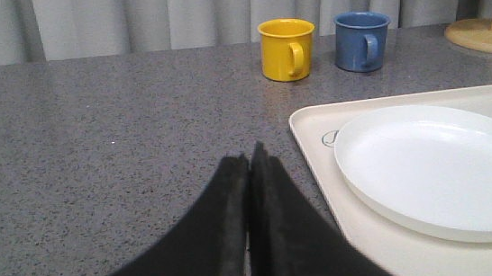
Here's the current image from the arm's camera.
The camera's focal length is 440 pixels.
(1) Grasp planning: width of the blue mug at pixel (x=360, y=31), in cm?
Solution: About 6.5 cm across.
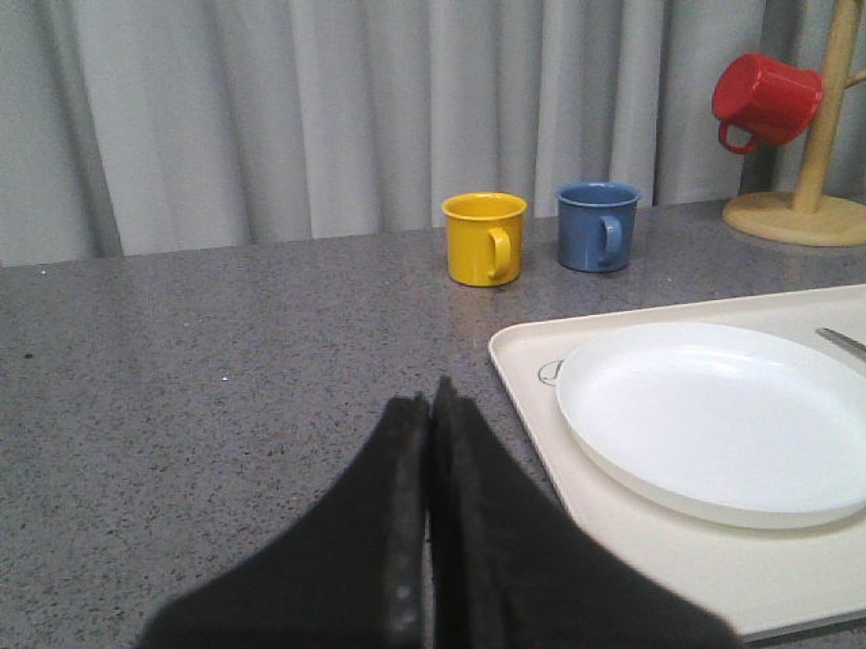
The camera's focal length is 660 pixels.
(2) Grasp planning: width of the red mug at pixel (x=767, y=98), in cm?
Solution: About 9.2 cm across.
